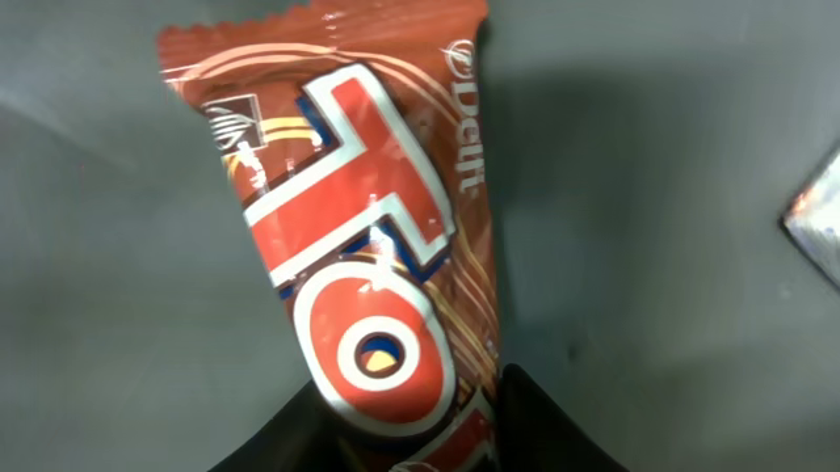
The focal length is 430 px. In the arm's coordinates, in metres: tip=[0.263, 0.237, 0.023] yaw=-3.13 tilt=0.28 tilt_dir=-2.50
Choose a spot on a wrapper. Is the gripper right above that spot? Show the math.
Wrapper: at (331, 87)
Where the gripper would land: (416, 379)
Offset right in the picture ≈ -0.016 m
Offset up in the picture ≈ 0.062 m
Picture right, in the arm's axes = (cos(yaw), sin(yaw)) = (cos(-3.13), sin(-3.13)) = (-1.000, -0.012)
Picture up, in the arm's axes = (-sin(yaw), cos(yaw)) = (0.012, -1.000)
Move = offset right × picture right + offset up × picture up = -0.016 × (-1.000, -0.012) + 0.062 × (0.012, -1.000) = (0.017, -0.062) m
New position = tip + move = (0.263, 0.237) + (0.017, -0.062) = (0.280, 0.175) m
Distance to move = √(0.017² + (-0.062)²) = 0.064 m
Lined up (within 0.02 m)? 0.064 ≥ 0.02, so no
